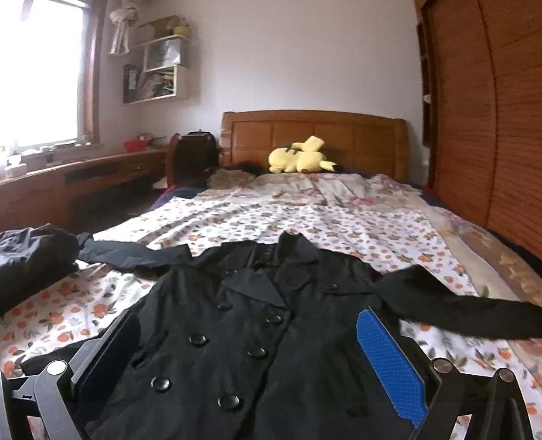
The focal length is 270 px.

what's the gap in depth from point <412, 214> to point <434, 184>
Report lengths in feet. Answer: 1.8
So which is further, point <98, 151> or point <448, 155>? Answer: point <98, 151>
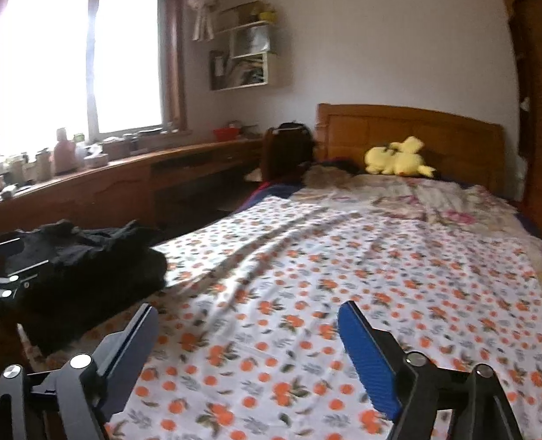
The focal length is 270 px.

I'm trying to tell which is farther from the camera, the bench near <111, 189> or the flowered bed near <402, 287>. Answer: bench
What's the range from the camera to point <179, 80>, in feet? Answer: 6.0
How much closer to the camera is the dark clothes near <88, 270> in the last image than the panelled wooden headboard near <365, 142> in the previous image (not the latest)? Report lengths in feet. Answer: 4.9
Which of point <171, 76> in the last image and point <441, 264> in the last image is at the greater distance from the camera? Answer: point <171, 76> in the last image
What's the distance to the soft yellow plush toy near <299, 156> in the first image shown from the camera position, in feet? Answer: 6.1
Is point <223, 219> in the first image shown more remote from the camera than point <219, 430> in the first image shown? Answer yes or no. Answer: yes
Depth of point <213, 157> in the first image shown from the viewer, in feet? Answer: 6.6
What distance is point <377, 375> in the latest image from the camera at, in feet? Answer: 0.3
